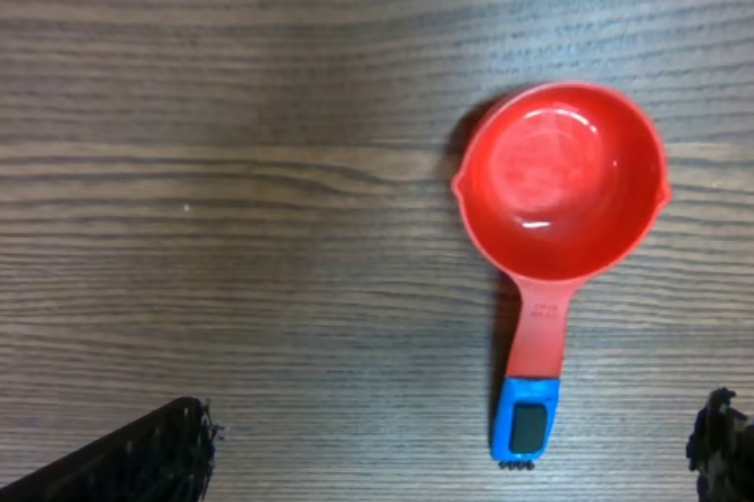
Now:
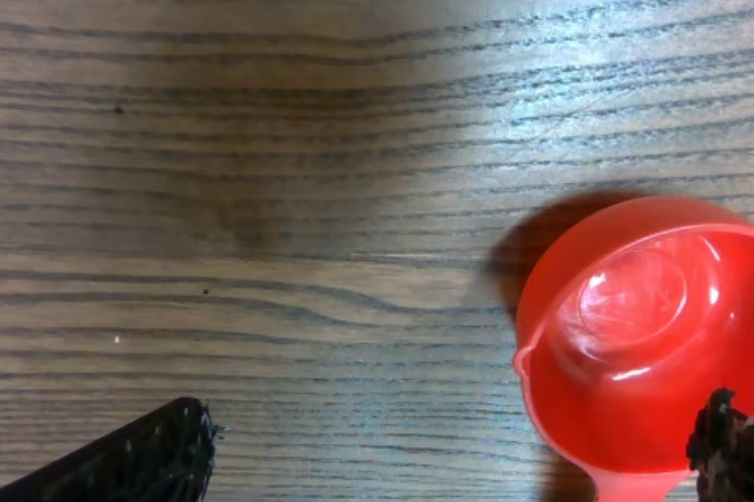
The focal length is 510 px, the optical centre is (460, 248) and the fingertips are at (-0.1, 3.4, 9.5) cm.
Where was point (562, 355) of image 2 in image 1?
[495, 199]
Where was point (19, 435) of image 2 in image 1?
[117, 283]
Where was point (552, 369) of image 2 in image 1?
[486, 205]
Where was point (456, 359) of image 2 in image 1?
[425, 220]
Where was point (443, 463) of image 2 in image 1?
[419, 307]
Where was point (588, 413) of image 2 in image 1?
[517, 243]
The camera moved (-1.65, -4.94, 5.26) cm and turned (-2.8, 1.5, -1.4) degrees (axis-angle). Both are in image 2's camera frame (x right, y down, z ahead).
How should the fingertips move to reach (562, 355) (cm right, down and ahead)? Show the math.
Match in image 1: (495, 199)
Lens distortion: small
Without the rotation = (495, 199) rotated by (2.8, -1.5, 1.4) degrees = (483, 175)
Disparity in y = 175 - 355 = -180 px
Pixels from centre = 175 - 248 = -73 px
Depth = (focal length · move down - pixels from centre · move ahead) / disparity = (510 · (-4.94) - (-73) · 5.26) / (-180) = (-2519.4 - (-383.98)) / (-180) = -2135.42 / (-180) = 11.9 cm
Right of the camera = (x - centre x) · depth / focal length = (562 - 460) · 11.9 / 510 = 2.4 cm
Down from the camera = (y - centre y) · depth / focal length = (355 - 248) · 11.9 / 510 = 2.5 cm
From the fingertips = (right, down, depth) - fingertips = (2.4, 2.5, 11.9) - (-0.1, 3.4, 9.5) = (2.5, -0.9, 2.4) cm
Would closing now pinch that exact spot? no
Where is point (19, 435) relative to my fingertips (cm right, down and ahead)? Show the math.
Match in image 1: (117, 283)
Lens distortion: small
Without the rotation = (117, 283) rotated by (2.8, -1.5, 1.4) degrees = (97, 250)
Disparity in y = 250 - 435 = -185 px
Pixels from centre = 250 - 248 = 2 px
Depth = (focal length · move down - pixels from centre · move ahead) / disparity = (510 · (-4.94) - 2 · 5.26) / (-185) = (-2519.4 - 10.52) / (-185) = -2529.92 / (-185) = 13.7 cm
Right of the camera ≈ -12.0 cm
Down from the camera ≈ 5.1 cm
From the fingertips = (right, down, depth) - fingertips = (-12.0, 5.1, 13.7) - (-0.1, 3.4, 9.5) = (-11.9, 1.7, 4.2) cm
Would closing now pinch that exact spot? no
